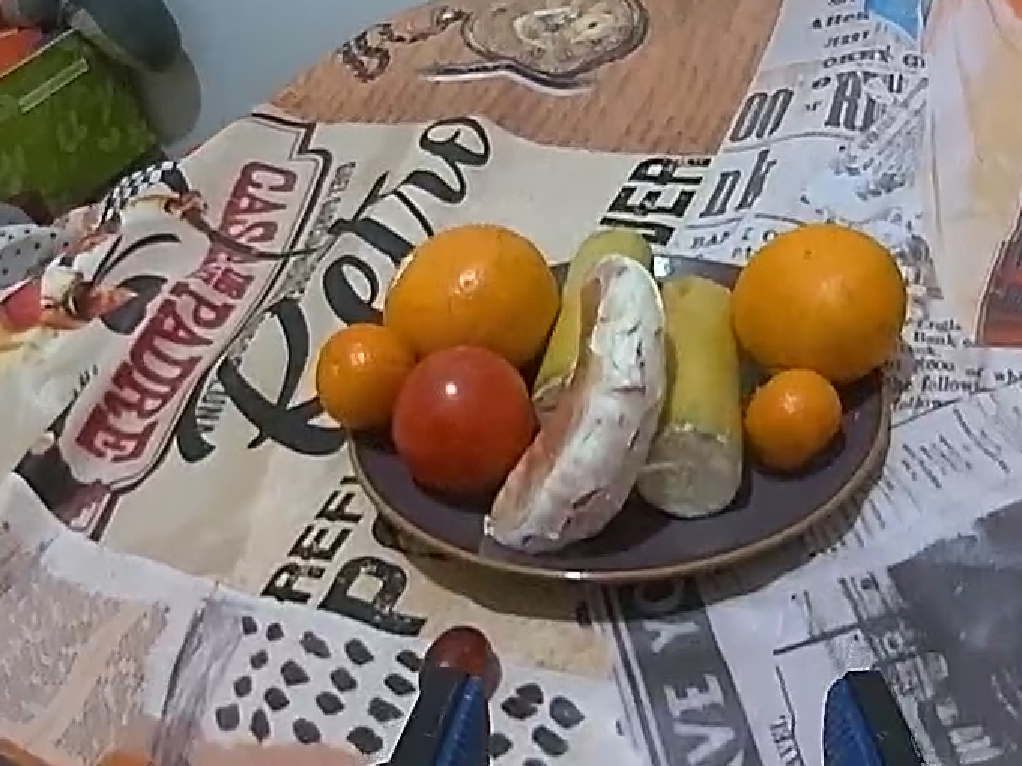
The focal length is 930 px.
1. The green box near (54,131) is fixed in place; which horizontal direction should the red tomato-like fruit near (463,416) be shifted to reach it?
Left.
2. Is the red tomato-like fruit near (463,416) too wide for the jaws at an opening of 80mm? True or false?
False.
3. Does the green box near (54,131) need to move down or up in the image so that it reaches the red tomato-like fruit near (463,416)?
Down.
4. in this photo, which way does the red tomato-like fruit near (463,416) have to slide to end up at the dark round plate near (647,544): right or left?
Right.
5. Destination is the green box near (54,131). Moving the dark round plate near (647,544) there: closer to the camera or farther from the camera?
Farther.
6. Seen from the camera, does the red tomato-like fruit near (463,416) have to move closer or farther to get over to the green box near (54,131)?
Farther.
